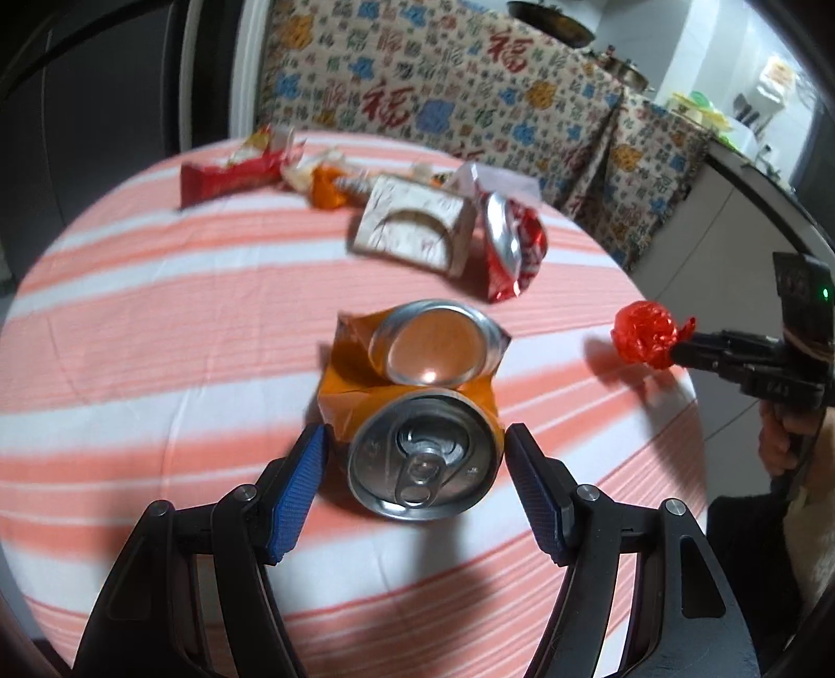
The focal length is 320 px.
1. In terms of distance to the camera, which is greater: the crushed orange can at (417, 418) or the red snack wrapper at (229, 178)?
The red snack wrapper
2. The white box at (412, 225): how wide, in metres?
0.075 metres
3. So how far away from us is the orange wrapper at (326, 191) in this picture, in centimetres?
23.3 centimetres
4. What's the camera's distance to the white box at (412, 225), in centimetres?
21.6 centimetres
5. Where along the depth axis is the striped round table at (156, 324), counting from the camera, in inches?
5.5 inches
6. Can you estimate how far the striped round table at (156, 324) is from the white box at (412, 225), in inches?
7.1 inches
